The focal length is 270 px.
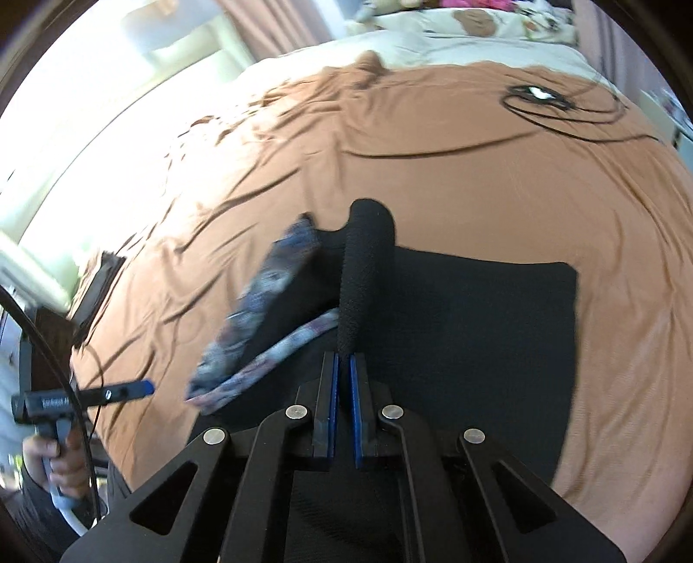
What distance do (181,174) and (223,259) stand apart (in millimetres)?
501

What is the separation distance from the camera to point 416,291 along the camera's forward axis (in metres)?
0.21

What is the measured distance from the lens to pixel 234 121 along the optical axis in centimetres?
71.9

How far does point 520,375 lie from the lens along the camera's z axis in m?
0.15

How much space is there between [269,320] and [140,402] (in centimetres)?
26.4

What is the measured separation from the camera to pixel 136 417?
258 mm

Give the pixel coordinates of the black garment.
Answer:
(368, 269)

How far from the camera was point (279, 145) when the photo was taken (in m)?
0.53

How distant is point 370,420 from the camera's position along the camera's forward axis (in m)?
0.08

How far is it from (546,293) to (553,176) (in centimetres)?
19.4

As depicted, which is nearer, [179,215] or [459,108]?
[459,108]

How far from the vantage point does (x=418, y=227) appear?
0.936 feet

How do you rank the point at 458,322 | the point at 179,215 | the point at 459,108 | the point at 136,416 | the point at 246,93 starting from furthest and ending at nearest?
the point at 246,93, the point at 179,215, the point at 459,108, the point at 136,416, the point at 458,322

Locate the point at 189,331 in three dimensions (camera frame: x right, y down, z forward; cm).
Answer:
(-19.4, 4.5, 31.1)

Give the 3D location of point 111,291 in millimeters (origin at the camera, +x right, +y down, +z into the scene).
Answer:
(-586, -11, 514)

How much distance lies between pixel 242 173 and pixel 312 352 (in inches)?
20.19

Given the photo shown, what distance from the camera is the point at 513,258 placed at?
0.22 metres

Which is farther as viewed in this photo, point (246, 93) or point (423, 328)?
point (246, 93)
